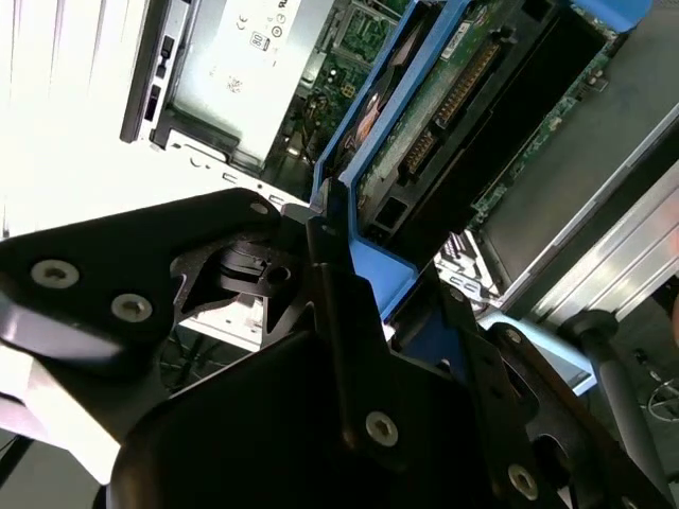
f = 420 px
camera range to the tabletop @ (53, 128) (centimetres) = 48.0
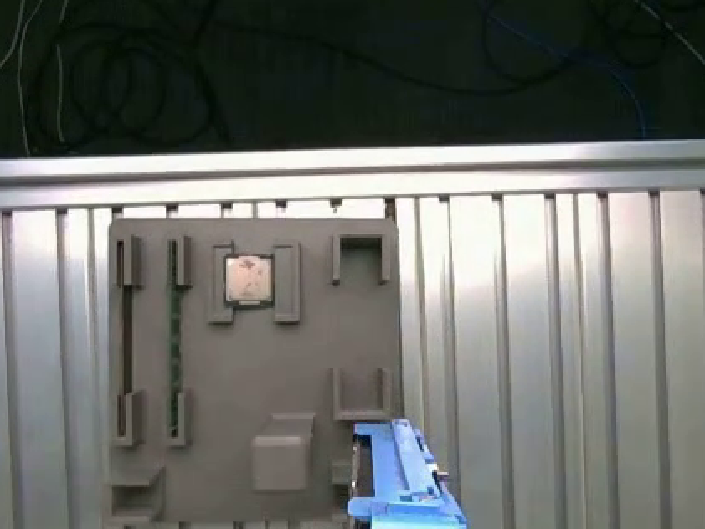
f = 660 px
camera range to the ribbed worktop @ (635, 417) (centimetres) = 48.5
